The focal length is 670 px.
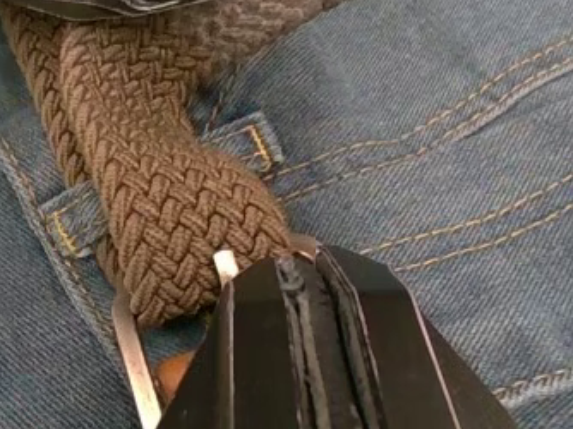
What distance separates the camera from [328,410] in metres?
0.063

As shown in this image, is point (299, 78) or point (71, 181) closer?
point (71, 181)

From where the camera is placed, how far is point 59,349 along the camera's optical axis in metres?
0.144

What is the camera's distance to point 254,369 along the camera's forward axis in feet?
0.215

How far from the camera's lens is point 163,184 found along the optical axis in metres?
0.115

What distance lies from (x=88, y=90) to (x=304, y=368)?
0.079 meters

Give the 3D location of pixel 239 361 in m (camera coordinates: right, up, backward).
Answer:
(-0.005, -0.015, -0.067)

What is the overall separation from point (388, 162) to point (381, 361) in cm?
10.8

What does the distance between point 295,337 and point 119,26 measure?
0.079 metres

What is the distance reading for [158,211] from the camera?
0.113m

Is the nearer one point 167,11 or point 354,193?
point 167,11

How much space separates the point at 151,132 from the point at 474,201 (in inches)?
3.22

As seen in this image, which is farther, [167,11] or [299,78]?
[299,78]

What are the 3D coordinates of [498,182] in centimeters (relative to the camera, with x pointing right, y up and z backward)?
(5.2, 0.8, -16.8)

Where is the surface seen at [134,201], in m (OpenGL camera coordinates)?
(-0.025, 0.002, -0.113)

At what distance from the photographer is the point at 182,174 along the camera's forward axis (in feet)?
0.384

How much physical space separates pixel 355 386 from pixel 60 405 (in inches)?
3.60

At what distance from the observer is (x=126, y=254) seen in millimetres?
112

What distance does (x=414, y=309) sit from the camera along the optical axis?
7.4cm

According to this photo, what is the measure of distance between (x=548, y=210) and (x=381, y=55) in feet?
0.212

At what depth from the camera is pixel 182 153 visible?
122 millimetres
